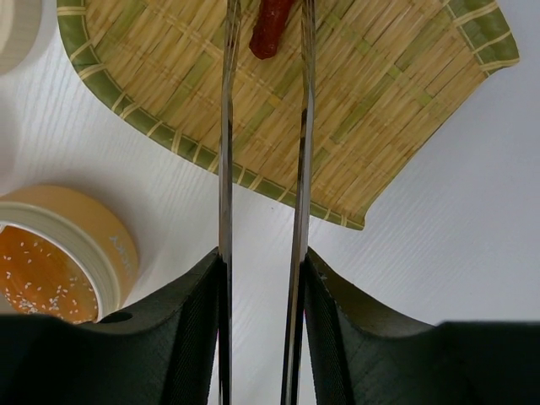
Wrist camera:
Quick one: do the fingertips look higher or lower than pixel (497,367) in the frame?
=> In the frame, the fingertips appear higher than pixel (497,367).
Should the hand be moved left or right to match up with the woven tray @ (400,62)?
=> My answer: right.
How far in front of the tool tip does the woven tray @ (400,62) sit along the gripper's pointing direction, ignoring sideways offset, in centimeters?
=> Estimated 9.3cm.
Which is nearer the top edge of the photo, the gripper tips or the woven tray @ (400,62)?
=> The woven tray @ (400,62) is nearer the top of the photo than the gripper tips.
